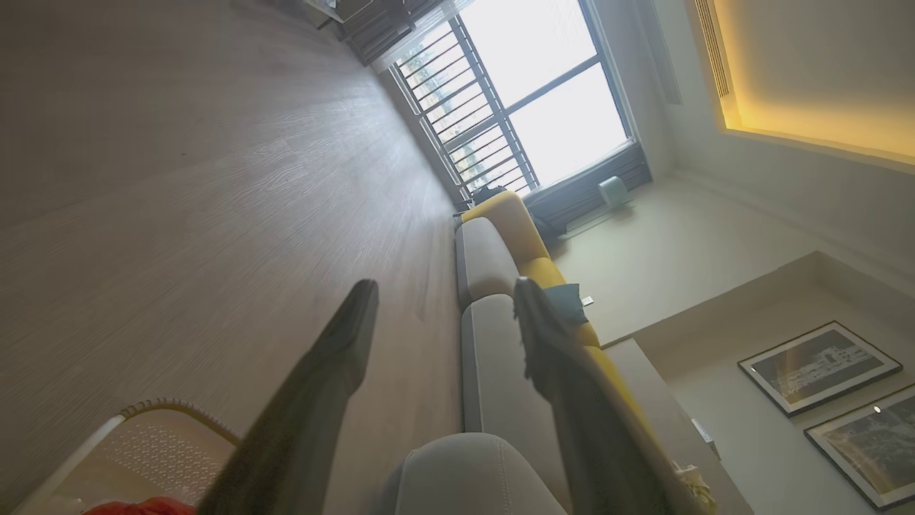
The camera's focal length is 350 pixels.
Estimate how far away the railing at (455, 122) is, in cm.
373.0
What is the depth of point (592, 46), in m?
3.624
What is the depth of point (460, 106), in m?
3.759
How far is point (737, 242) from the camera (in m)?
2.714
